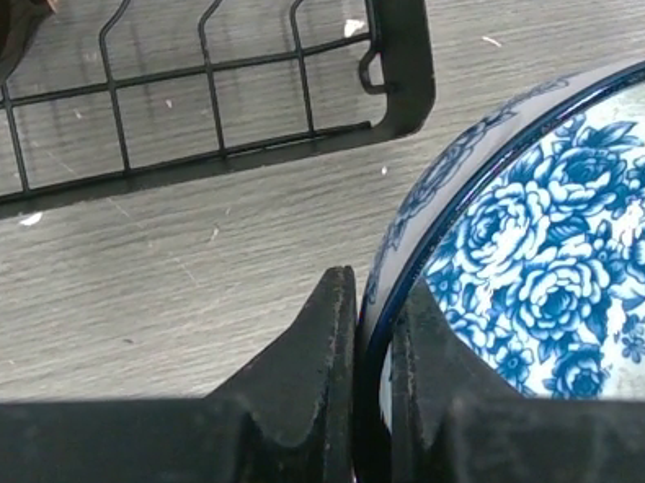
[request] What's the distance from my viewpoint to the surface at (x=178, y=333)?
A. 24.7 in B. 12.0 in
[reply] B. 12.0 in
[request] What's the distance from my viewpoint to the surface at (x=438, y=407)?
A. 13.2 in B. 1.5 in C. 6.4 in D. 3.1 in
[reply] D. 3.1 in
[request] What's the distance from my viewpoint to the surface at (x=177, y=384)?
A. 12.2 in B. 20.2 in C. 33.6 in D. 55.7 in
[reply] A. 12.2 in
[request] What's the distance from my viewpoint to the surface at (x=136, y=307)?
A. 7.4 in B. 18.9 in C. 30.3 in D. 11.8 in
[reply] D. 11.8 in
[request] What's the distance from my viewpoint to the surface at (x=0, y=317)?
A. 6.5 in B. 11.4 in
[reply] B. 11.4 in
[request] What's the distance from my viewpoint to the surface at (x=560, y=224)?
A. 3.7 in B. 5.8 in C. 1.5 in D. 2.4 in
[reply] B. 5.8 in
